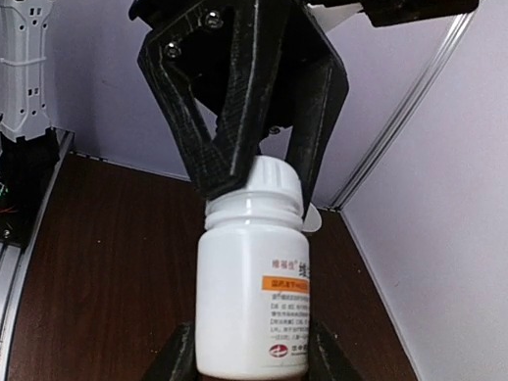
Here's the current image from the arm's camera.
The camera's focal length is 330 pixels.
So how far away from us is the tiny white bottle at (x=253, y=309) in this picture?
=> Roughly 0.073m
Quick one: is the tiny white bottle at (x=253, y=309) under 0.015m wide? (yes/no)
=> No
